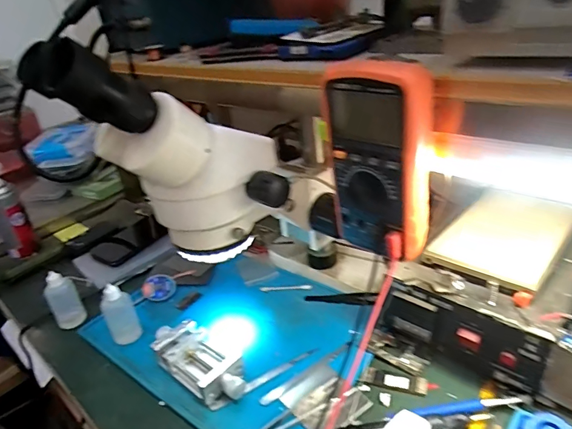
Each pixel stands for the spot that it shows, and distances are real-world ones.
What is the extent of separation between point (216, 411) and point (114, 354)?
167 millimetres

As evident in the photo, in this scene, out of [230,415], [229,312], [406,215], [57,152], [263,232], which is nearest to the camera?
[406,215]

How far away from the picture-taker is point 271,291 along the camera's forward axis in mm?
593

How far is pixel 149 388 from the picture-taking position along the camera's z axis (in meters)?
0.470

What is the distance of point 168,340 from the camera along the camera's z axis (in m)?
0.491

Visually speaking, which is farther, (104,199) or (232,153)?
(104,199)

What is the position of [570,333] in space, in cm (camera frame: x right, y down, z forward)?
(24.0, 10.1, 36.1)

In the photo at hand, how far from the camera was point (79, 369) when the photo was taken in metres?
0.504

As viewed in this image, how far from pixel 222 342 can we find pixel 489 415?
0.294 metres

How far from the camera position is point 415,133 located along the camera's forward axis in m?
0.338

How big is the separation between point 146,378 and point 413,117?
1.314 ft

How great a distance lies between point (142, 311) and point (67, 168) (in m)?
0.446

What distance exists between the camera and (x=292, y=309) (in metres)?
0.564

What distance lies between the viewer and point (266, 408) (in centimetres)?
43.1

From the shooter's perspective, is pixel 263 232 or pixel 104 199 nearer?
pixel 263 232

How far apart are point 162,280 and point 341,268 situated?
0.868 ft

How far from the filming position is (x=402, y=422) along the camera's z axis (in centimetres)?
38.7

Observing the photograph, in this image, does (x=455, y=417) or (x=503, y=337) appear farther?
(x=503, y=337)

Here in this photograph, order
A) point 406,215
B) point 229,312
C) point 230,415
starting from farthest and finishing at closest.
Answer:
1. point 229,312
2. point 230,415
3. point 406,215

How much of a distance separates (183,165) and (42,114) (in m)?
0.894

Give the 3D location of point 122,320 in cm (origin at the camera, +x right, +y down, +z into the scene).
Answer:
(-21.1, 13.7, 53.8)

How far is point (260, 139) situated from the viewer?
1.306ft

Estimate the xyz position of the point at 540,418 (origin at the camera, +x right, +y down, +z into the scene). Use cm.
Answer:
(22.6, 18.1, 37.9)
